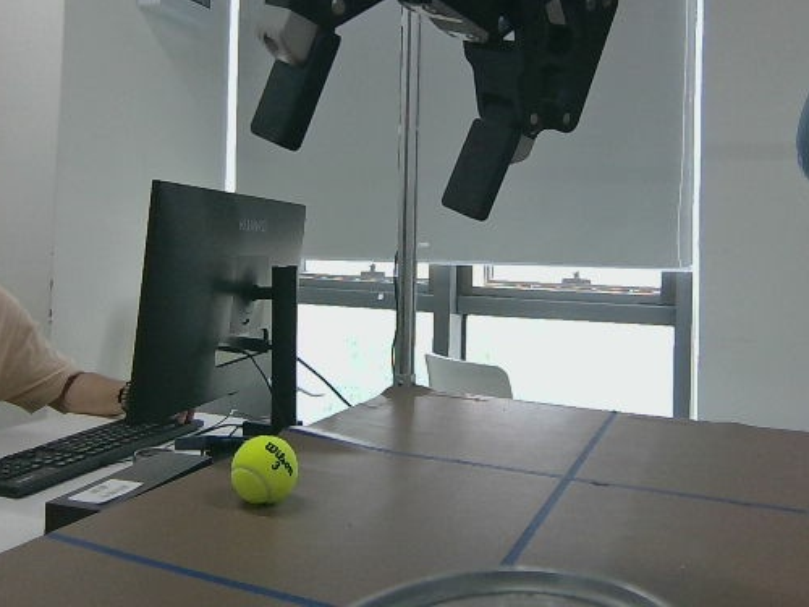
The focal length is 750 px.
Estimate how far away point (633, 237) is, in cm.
244.2
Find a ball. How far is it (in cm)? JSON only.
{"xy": [264, 468], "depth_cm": 76.3}
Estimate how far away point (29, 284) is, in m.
2.152
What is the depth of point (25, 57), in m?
2.191
